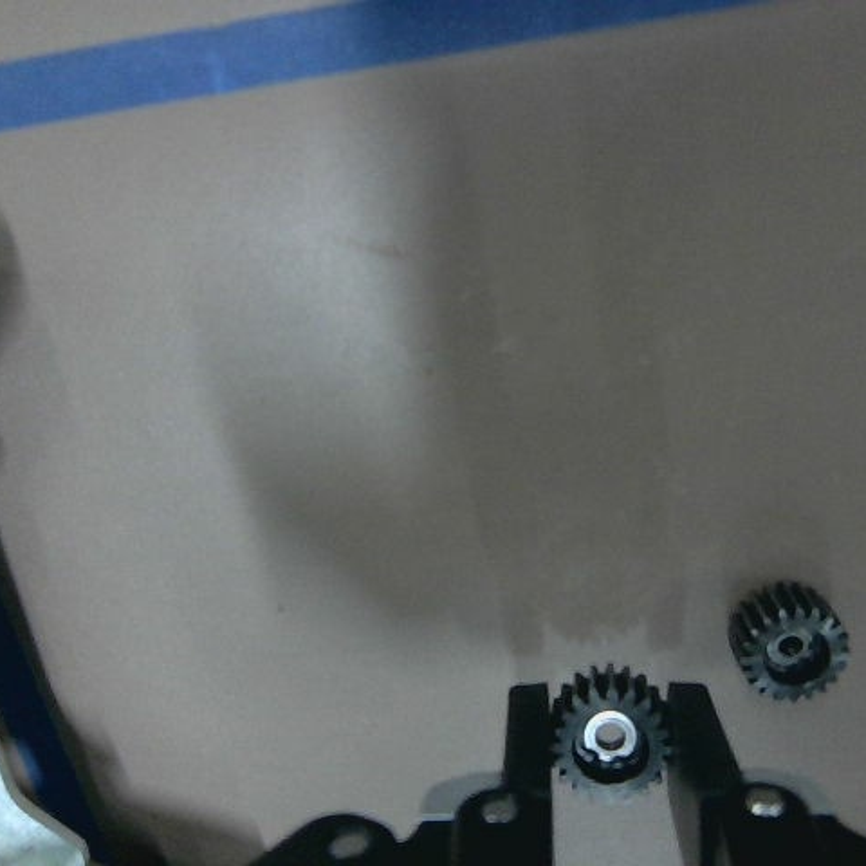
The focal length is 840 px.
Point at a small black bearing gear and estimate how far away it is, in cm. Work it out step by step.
Position in the image: (787, 639)
Edge pixels: (762, 591), (816, 692)
Span in pixels = sqrt((816 - 762)^2 + (692 - 591)^2) = 115 px
Real span ≈ 2.3 cm
Depth = focal length * real span / span in pixels = 840 * 2.3 / 115 = 16.8 cm
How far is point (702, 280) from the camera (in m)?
0.150
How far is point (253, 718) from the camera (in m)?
0.174
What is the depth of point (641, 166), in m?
0.143
